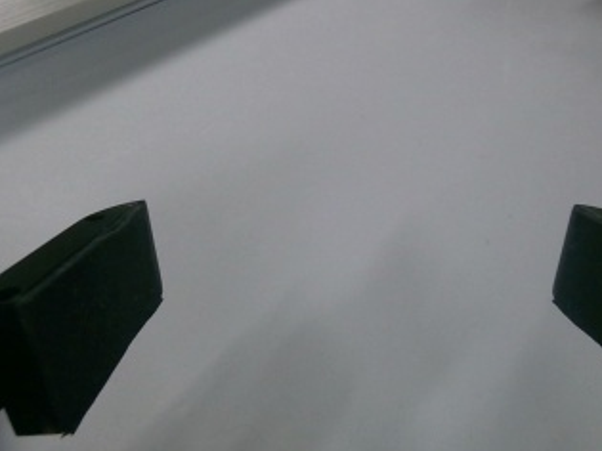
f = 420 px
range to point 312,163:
181 mm
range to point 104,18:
223 mm
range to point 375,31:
238 mm
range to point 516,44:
239 mm
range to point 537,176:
184 mm
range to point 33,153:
178 mm
